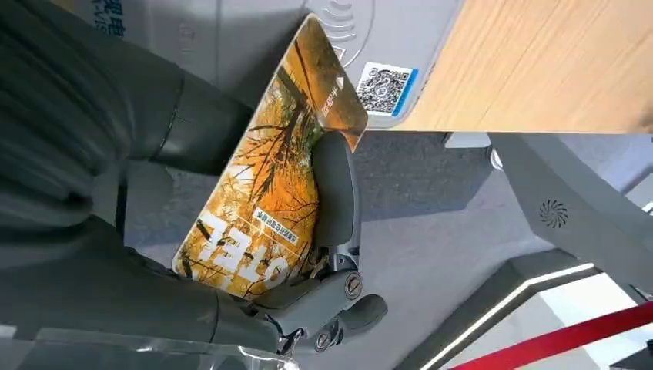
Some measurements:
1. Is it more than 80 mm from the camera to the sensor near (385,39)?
yes
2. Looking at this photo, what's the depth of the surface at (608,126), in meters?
0.290 m
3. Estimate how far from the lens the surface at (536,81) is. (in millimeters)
217 mm
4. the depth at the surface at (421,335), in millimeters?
3683 mm
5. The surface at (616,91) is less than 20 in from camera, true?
yes
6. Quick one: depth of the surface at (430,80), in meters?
0.187 m
